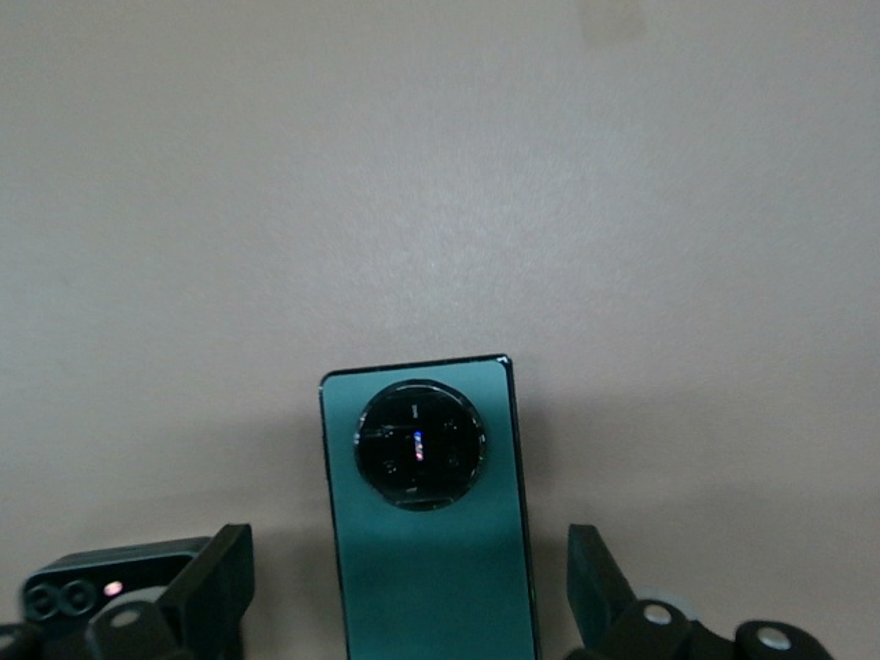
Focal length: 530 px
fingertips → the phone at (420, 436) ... 0.03 m
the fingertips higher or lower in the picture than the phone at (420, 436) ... lower
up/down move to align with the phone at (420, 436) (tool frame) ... 0.03 m up
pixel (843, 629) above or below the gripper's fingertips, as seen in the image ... below
